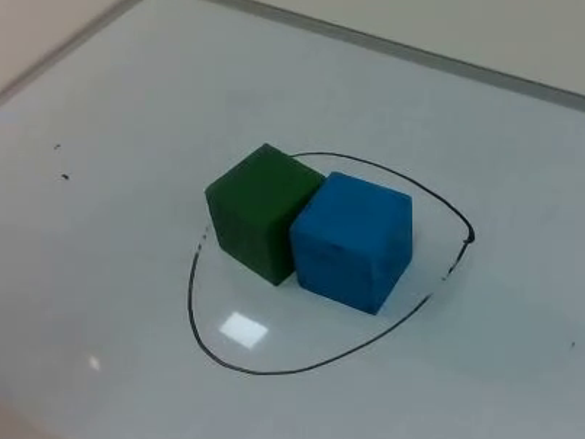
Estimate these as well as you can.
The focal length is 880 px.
What's the range from the camera to pixel (517, 249)? (Unit: mm) 510 millimetres
Depth estimate for pixel (84, 218), please. (Unit: mm) 560 millimetres
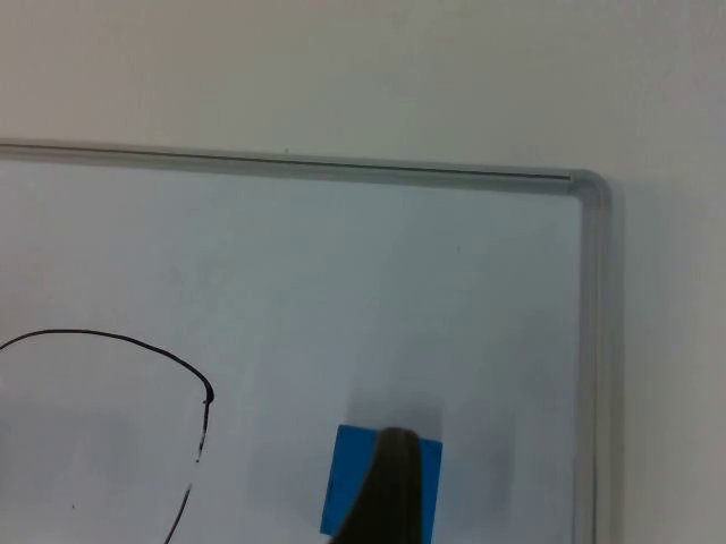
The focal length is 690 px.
What's the range from the camera to pixel (582, 177)? (Unit: mm) 420 millimetres
Depth estimate for pixel (172, 238), please. (Unit: mm) 434 millimetres
